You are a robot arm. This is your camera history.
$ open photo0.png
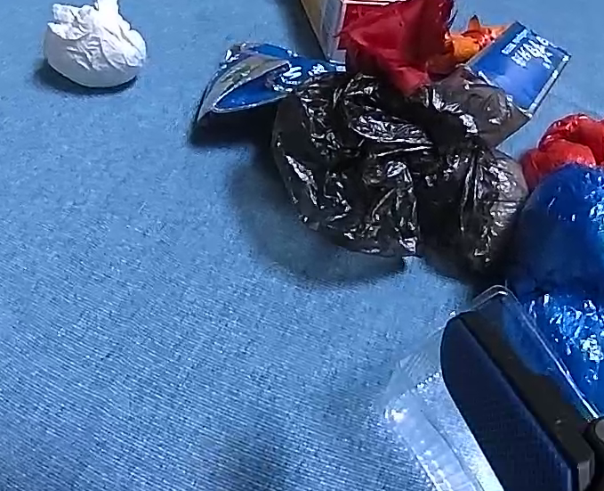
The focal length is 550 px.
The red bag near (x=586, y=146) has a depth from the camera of two hundred fifty millimetres.
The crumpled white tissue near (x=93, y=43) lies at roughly two hundred forty-seven millimetres from the camera.
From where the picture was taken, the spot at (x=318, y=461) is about one hundred eighty-three millimetres away.
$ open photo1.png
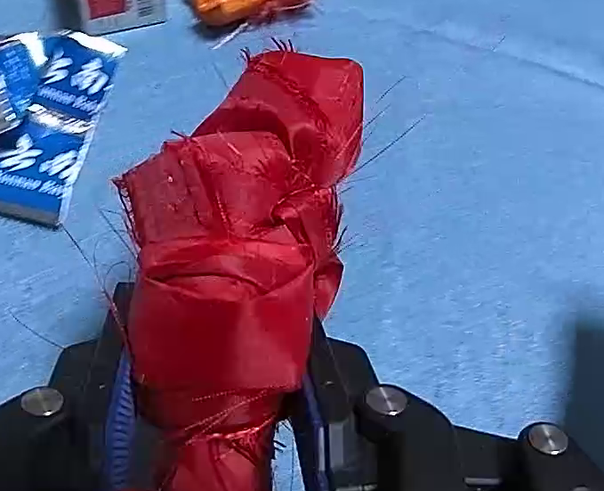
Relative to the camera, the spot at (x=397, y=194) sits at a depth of two hundred thirty-one millimetres.
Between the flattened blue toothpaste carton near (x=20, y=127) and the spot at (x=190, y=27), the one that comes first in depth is the flattened blue toothpaste carton near (x=20, y=127).
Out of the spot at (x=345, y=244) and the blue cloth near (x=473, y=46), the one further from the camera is the blue cloth near (x=473, y=46).
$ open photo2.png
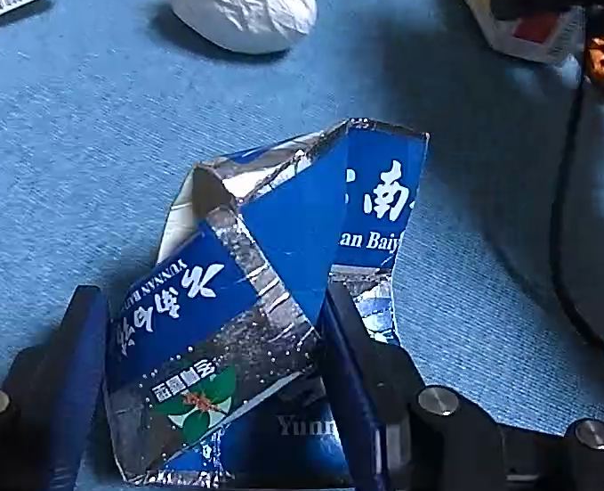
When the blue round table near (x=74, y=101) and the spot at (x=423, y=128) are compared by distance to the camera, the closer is the blue round table near (x=74, y=101).
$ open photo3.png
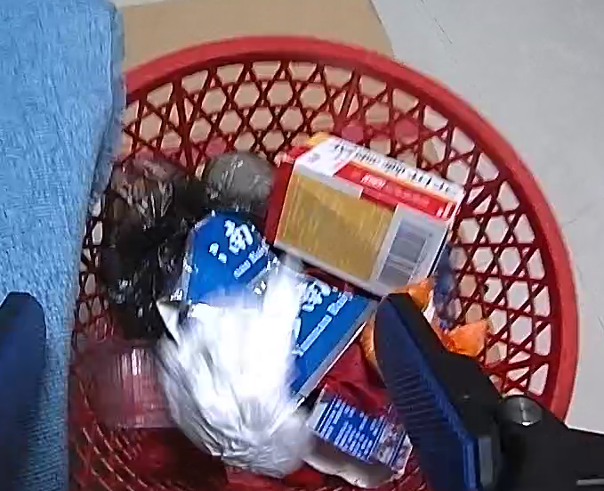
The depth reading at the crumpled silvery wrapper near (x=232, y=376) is two hundred eighteen millimetres.
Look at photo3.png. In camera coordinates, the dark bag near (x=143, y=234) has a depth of two hundred fifty-one millimetres.
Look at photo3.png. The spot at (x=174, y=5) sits three hundred ninety millimetres from the camera.
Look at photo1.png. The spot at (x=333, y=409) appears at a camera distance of eighty-six millimetres.
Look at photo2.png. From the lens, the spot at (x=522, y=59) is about two hundred sixty millimetres away.
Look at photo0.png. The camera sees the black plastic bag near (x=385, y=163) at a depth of two hundred seventeen millimetres.
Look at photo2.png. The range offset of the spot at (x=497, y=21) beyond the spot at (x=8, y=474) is one hundred eighty-three millimetres.
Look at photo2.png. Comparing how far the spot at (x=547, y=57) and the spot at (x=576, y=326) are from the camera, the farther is the spot at (x=547, y=57).
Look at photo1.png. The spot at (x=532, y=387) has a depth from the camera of one hundred ninety-two millimetres.
